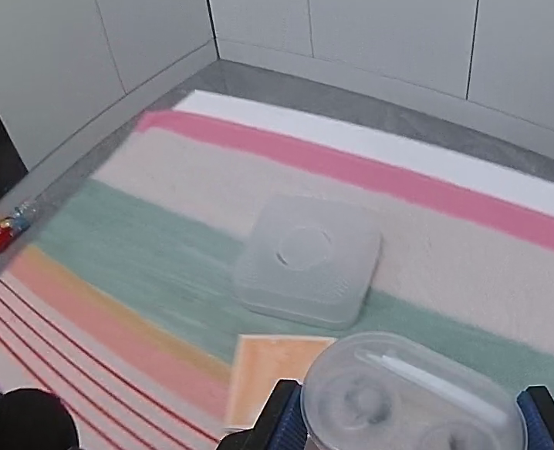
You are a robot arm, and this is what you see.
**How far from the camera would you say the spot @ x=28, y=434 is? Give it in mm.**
145 millimeters

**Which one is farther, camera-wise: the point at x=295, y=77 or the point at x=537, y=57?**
The point at x=295, y=77

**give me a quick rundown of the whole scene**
A striped cloth in pink, green, orange and white lies on a grey surface in front of pale panels. A frosted square container sits on the cloth near an orange square with a pale border. In the foreground, a clear rounded case is between the gripper's dark blue fingers.

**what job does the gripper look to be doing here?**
It seems to be picking up or placing a clear plastic case on a striped cloth.

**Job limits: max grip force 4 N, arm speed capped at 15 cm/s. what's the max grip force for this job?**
The max grip force is 4 N.

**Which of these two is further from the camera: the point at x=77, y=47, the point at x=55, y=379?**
The point at x=77, y=47

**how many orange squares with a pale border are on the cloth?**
There is one.

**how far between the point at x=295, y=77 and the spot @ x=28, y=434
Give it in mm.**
1368 millimeters

